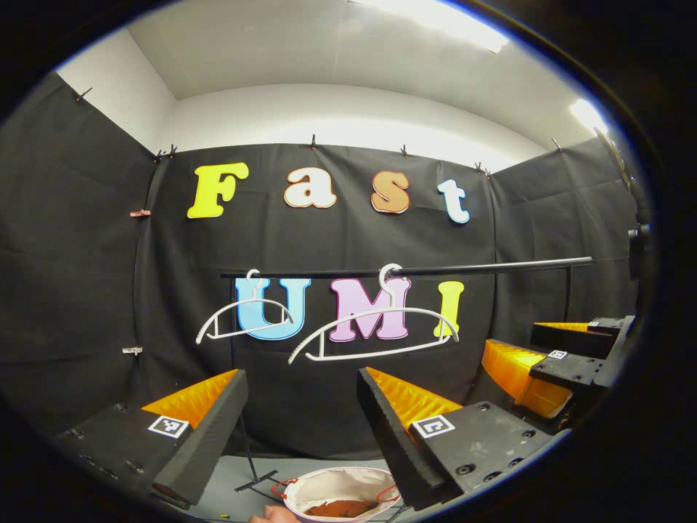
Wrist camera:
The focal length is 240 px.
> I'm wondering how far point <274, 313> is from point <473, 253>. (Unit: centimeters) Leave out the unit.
104.4
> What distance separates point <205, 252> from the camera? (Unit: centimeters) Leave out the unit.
87.8
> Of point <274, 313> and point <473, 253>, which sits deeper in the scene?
point <473, 253>
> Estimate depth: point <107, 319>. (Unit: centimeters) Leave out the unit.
51.6
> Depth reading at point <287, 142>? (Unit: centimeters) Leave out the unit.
108.3
